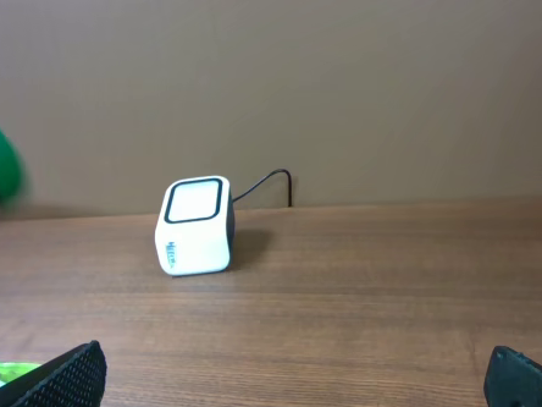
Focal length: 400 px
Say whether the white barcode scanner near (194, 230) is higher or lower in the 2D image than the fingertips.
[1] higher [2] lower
[1]
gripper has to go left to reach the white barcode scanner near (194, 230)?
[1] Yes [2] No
[1]
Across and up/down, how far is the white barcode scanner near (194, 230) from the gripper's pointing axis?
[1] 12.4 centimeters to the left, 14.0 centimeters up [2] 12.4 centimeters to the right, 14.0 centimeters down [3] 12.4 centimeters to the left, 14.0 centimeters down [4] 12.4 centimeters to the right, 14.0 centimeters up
[3]
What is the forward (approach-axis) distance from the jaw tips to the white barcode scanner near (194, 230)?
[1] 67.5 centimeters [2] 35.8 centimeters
[2]
